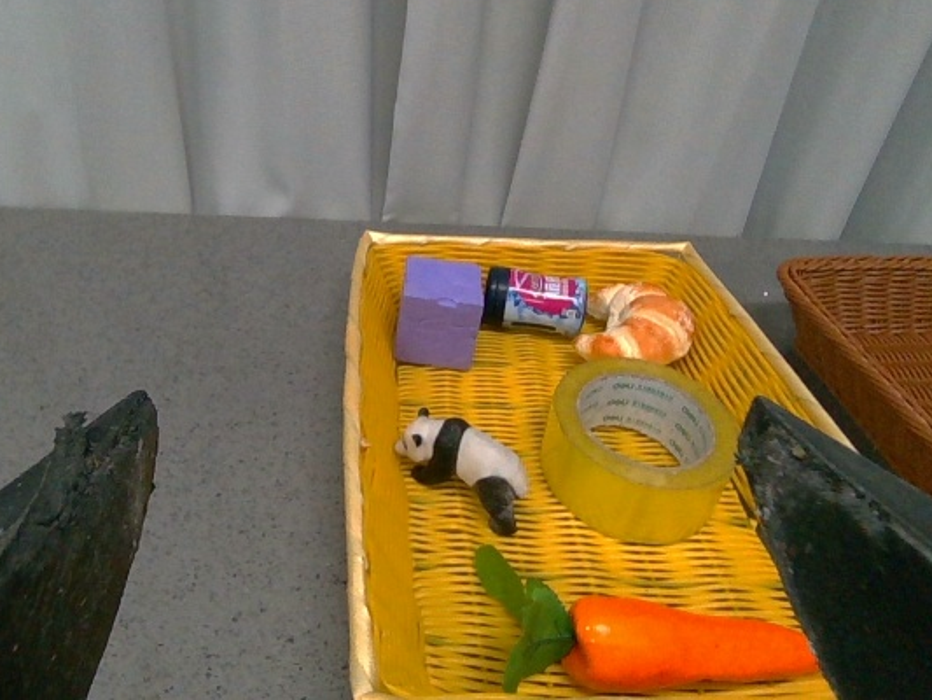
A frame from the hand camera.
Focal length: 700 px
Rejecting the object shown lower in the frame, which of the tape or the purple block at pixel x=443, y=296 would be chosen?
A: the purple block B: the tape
A
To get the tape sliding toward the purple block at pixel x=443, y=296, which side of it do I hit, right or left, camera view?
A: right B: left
A
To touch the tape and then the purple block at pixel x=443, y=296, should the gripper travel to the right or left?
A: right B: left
B
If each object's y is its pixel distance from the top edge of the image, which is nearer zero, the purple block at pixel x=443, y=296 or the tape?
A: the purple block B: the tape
A
